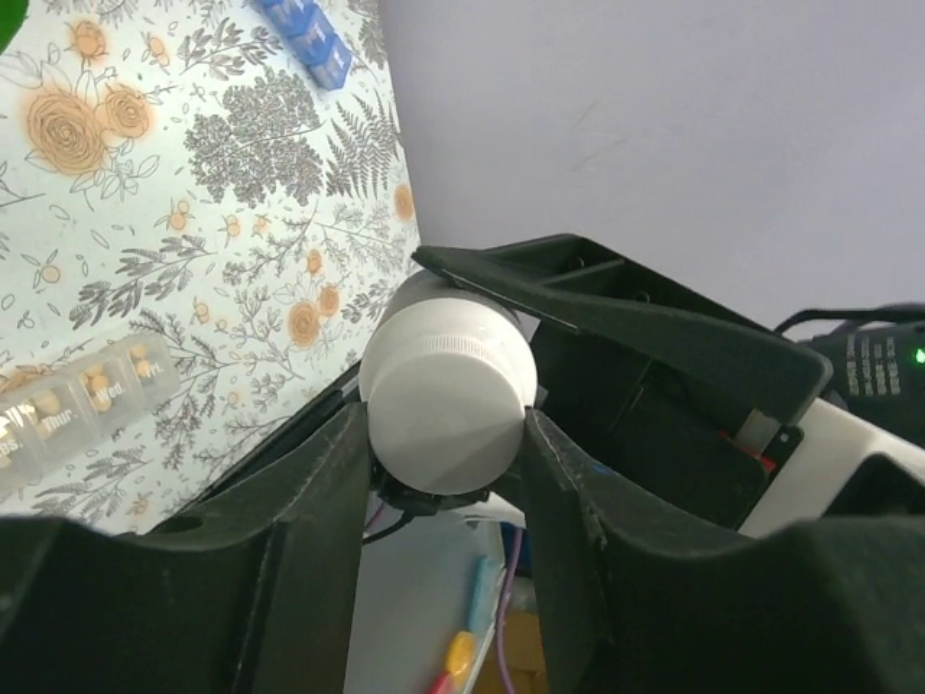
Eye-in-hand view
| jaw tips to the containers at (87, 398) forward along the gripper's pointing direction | 3.3 inches. |
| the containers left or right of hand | Left. |
